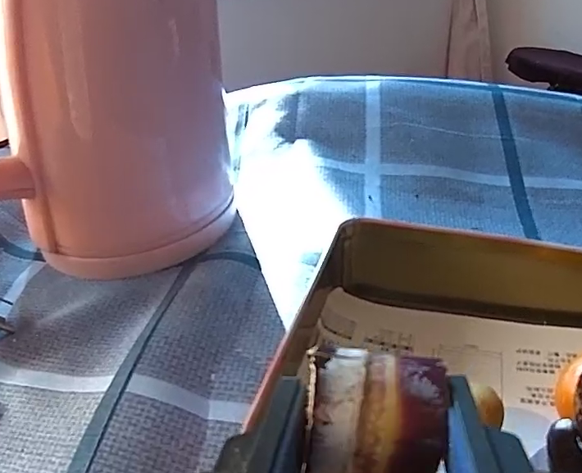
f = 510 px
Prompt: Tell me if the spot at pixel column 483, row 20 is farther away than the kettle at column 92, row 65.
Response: Yes.

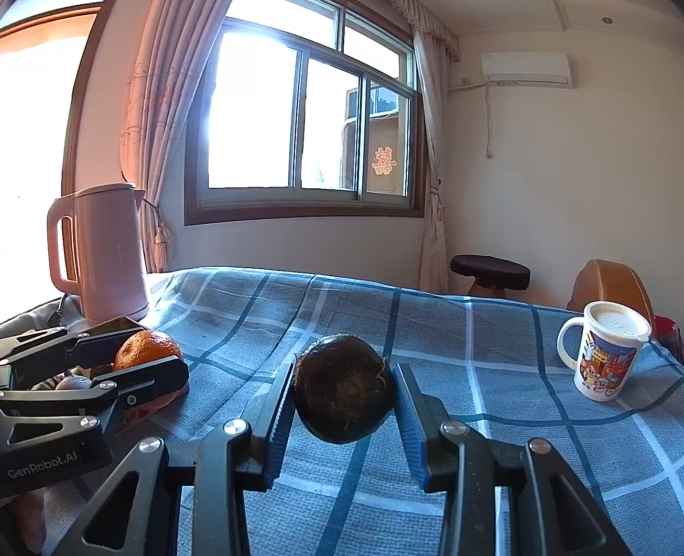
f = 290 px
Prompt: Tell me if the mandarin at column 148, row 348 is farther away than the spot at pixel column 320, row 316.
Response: No.

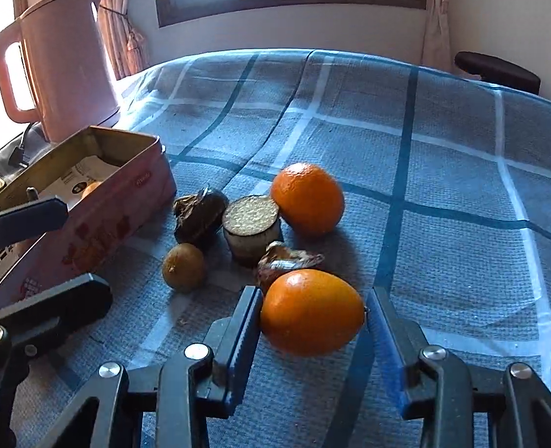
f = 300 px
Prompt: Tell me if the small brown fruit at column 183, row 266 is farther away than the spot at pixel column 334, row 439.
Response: Yes.

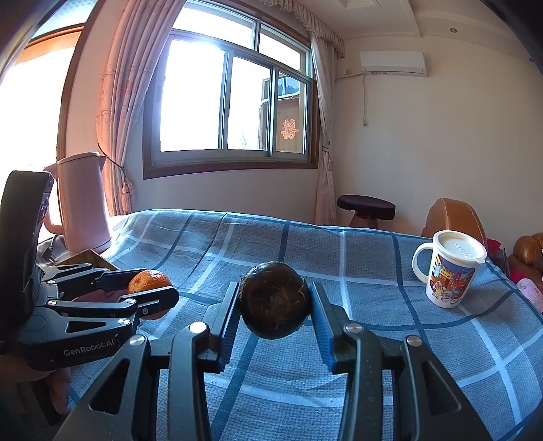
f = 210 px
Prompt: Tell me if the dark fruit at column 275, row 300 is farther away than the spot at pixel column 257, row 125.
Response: No.

